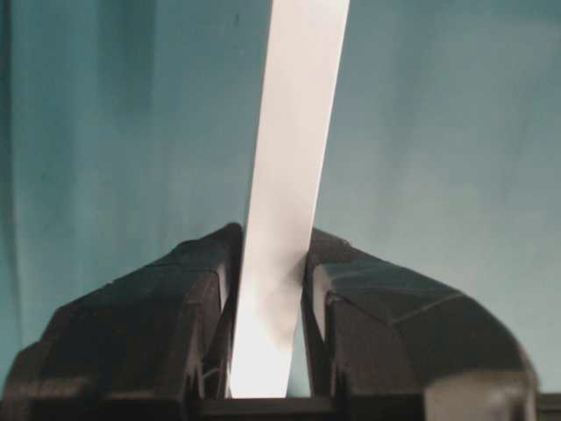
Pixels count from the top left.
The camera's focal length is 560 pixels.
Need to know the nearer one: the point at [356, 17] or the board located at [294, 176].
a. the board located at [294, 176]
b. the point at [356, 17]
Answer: a
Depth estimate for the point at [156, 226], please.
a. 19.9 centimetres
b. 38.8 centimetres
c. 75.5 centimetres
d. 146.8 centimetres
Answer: b
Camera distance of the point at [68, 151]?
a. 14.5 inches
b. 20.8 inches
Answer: a
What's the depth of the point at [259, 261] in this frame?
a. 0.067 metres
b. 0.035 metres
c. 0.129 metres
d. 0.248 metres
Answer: c
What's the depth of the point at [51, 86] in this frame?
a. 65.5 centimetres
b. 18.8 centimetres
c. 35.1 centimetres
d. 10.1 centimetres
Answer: c
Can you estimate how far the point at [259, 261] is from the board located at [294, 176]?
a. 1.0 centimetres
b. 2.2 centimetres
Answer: b
